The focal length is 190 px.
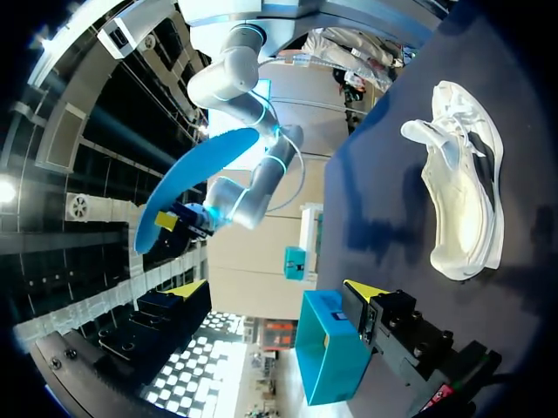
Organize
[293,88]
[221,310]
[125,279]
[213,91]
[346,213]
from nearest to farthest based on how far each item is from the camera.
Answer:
1. [213,91]
2. [346,213]
3. [293,88]
4. [221,310]
5. [125,279]

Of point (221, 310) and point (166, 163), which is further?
point (166, 163)

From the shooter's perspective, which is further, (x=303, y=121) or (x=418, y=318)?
(x=303, y=121)

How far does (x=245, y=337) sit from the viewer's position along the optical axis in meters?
3.61

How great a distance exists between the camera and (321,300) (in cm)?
57.6

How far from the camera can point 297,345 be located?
2.178ft

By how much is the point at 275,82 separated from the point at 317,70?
0.74 m

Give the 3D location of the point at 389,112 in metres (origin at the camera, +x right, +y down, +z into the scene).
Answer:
(0.306, -0.276, 0.380)

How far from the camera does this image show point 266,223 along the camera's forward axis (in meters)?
2.33

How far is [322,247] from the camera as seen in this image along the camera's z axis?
38.34 inches

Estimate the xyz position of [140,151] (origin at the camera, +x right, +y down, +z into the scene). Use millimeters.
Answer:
(-3432, -1550, 3518)

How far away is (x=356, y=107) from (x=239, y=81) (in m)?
2.48

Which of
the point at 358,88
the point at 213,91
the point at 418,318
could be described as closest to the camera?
the point at 418,318

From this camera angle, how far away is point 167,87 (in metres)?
3.70

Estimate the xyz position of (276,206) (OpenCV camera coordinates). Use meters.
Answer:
(-0.004, -0.082, 2.295)

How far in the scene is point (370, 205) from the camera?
509 mm

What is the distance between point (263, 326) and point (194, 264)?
425.6cm

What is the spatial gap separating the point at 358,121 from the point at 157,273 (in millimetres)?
6302

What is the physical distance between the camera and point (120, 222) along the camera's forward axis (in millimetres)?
3371

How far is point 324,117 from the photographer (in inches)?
88.78

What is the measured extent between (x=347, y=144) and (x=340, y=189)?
20.3 centimetres

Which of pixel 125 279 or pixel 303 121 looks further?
pixel 125 279

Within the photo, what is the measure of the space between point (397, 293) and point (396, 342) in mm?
32
